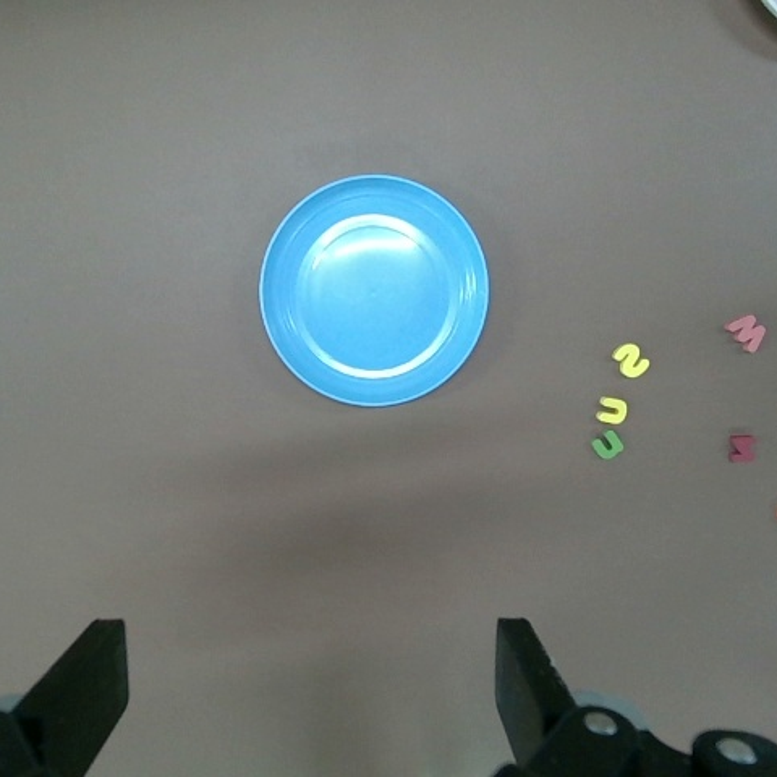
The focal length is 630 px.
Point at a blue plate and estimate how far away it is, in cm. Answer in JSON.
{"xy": [374, 274], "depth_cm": 55.6}
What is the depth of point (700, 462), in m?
0.593
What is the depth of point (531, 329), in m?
0.572
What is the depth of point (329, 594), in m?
0.610
